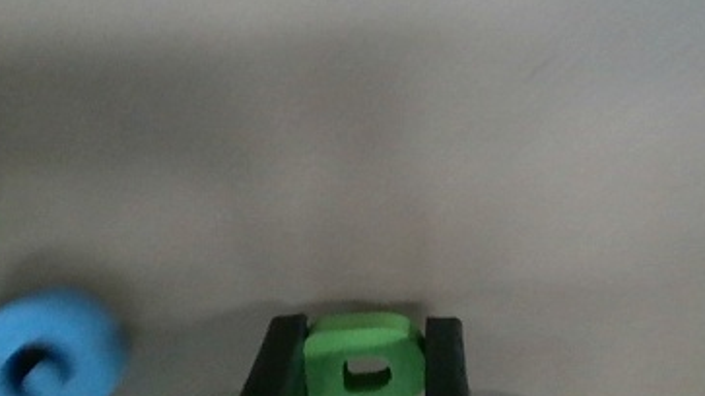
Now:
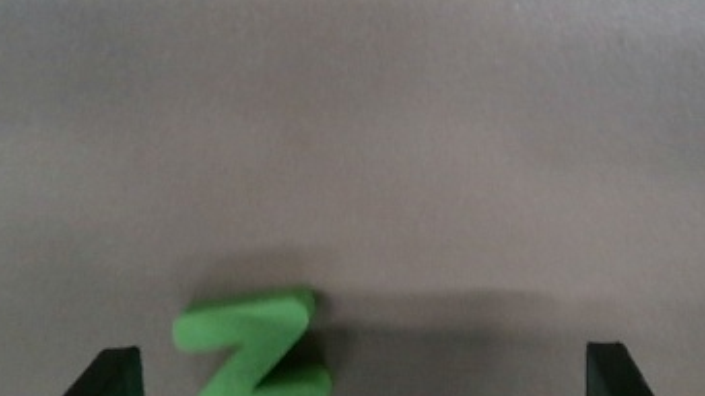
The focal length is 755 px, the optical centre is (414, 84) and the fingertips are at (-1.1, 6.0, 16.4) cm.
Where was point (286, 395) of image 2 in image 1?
out of view
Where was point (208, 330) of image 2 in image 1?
out of view
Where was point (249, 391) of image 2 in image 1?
out of view
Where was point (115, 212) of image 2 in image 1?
out of view
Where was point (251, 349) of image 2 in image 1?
out of view
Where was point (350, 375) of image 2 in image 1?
[6, 208]
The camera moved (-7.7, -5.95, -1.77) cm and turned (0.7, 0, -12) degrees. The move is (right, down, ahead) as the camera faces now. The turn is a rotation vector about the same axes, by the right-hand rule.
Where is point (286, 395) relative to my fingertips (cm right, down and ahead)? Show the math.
Same point in image 1: out of view, so can't triangulate
Depth by eye ≈ 17.1 cm
Right of the camera = (x − centre x) × depth / focal length = (286 − 414) × 17.1 / 755 = -2.9 cm
Down from the camera = (y − centre y) × depth / focal length = (395 − 84) × 17.1 / 755 = 7.0 cm
Offset = (right, down, depth) − fingertips = (-2.9, 7.0, 17.1) − (-1.1, 6.0, 16.4) = (-1.8, 1.0, 0.7) cm
Is that point where the fingertips would close? maybe
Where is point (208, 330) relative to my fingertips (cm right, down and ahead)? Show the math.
Same point in image 1: out of view, so can't triangulate
Depth by eye ≈ 17.0 cm
Right of the camera = (x − centre x) × depth / focal length = (208 − 414) × 17.0 / 755 = -4.6 cm
Down from the camera = (y − centre y) × depth / focal length = (330 − 84) × 17.0 / 755 = 5.5 cm
Offset = (right, down, depth) − fingertips = (-4.6, 5.5, 17.0) − (-1.1, 6.0, 16.4) = (-3.5, -0.5, 0.6) cm
Is that point where the fingertips would close? maybe
